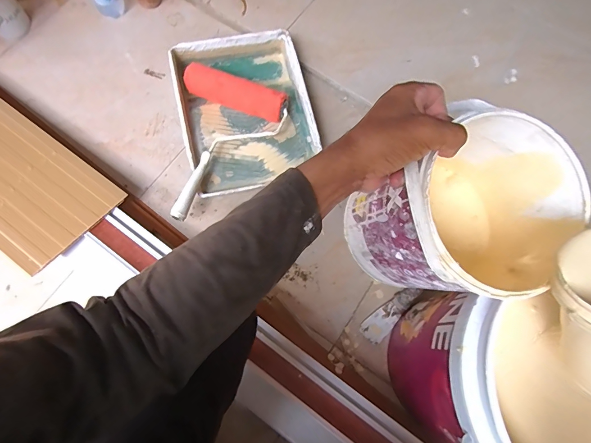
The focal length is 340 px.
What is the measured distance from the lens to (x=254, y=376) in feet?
1.871

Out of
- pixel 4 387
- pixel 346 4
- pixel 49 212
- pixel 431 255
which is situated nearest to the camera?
pixel 4 387

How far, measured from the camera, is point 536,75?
869 mm

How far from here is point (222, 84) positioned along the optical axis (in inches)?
28.76

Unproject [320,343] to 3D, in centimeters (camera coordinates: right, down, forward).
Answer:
(4.6, 23.1, 63.8)

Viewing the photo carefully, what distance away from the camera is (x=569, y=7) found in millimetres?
967

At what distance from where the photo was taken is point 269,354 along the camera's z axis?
0.557 metres

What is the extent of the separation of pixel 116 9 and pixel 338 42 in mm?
536

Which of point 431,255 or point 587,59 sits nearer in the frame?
point 431,255

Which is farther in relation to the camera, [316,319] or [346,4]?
[346,4]

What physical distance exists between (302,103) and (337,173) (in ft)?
1.706

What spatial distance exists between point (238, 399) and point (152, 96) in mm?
666

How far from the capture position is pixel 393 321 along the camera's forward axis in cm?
65.6

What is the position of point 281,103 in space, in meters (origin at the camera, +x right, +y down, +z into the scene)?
(-0.030, -0.236, 0.700)

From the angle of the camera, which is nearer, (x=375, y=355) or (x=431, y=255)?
(x=431, y=255)

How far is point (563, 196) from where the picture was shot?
36.9 centimetres

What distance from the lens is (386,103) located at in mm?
305

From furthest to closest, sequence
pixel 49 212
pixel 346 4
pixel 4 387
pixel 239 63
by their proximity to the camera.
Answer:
pixel 346 4
pixel 239 63
pixel 49 212
pixel 4 387

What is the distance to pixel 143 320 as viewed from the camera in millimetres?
253

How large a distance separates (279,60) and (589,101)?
0.737m

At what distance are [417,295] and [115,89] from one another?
32.22 inches

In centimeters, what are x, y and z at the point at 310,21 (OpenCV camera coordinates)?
(3.5, -49.3, 87.2)

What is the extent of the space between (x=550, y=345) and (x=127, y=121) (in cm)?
82.9
